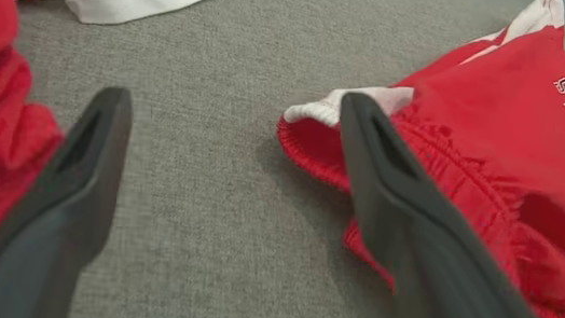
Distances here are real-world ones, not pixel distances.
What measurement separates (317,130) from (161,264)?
7.9cm

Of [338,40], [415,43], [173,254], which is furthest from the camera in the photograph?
[415,43]

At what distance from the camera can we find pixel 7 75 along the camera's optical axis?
0.515 feet

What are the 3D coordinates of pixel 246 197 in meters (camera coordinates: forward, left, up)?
(0.205, 0.014, -0.015)

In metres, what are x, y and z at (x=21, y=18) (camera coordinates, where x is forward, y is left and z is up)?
(0.199, 0.107, 0.057)

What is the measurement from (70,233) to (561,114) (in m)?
0.309

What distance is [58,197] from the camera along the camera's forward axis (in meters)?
0.075

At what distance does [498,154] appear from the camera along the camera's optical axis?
0.669ft

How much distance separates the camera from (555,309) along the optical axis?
0.680 ft

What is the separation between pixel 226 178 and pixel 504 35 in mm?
244

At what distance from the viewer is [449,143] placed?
0.208 meters

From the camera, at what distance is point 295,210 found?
0.697 feet

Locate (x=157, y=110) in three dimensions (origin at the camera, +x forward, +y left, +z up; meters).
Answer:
(0.207, 0.050, 0.019)

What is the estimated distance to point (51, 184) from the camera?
7.7 centimetres

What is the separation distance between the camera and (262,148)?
22.1cm

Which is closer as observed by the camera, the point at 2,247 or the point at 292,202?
the point at 2,247

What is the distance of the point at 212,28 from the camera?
0.249 m

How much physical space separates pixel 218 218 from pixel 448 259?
0.418 ft

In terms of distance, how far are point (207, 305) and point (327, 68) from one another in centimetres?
14.0

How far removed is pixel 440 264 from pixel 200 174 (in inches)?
5.34

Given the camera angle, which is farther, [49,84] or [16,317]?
[49,84]

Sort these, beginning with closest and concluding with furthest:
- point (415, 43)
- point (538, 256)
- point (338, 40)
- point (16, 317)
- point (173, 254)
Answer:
point (16, 317), point (173, 254), point (538, 256), point (338, 40), point (415, 43)

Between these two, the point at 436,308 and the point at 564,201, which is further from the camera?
the point at 564,201
